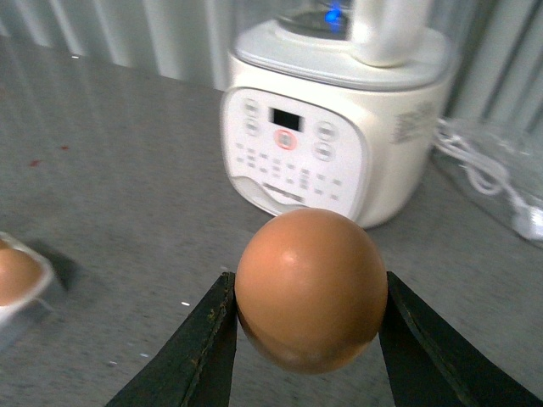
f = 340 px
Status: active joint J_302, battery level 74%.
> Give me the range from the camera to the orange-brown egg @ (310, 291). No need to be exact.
77mm.
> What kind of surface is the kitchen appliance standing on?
It is standing on a dark grey, flat countertop or table.
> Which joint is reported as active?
The active joint is J_302.
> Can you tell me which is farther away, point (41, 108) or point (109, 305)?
Point (41, 108).
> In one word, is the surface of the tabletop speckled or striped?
Speckled
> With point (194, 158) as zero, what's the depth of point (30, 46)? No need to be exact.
377mm.
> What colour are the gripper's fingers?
The gripper's fingers are black.
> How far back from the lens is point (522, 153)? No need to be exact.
411mm.
